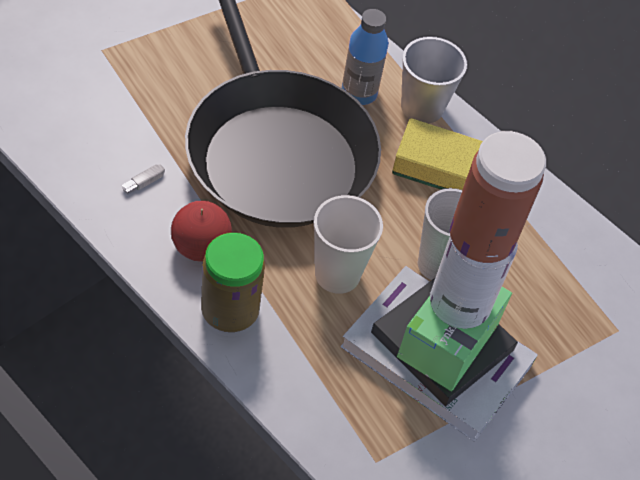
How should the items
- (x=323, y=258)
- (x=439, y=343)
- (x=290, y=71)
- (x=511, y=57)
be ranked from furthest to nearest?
(x=511, y=57) > (x=290, y=71) > (x=323, y=258) > (x=439, y=343)

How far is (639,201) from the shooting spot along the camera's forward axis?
267.9 centimetres

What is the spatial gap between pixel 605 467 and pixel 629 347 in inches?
6.33

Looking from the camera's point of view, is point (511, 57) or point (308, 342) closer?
point (308, 342)

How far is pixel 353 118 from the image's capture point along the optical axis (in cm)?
148.2

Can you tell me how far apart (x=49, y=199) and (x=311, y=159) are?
0.325 meters

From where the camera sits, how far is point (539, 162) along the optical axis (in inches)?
40.69

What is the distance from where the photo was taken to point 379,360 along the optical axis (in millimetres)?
1290

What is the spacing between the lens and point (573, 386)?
1.326 metres

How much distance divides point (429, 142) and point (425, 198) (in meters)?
0.070

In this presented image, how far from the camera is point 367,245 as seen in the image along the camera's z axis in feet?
4.406

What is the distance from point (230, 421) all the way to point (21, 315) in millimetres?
456

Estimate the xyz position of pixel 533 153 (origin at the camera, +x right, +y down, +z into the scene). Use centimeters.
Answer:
(19.0, -7.7, 103.9)

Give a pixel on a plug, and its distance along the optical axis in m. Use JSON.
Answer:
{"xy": [144, 179], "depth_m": 1.414}

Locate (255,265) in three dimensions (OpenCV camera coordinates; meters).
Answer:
(-0.068, 0.027, 1.242)

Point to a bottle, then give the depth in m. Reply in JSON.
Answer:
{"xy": [366, 57], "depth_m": 1.463}

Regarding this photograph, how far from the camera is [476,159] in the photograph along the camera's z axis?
1050 millimetres

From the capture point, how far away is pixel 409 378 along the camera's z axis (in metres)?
1.282

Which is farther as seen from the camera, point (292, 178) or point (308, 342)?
point (292, 178)
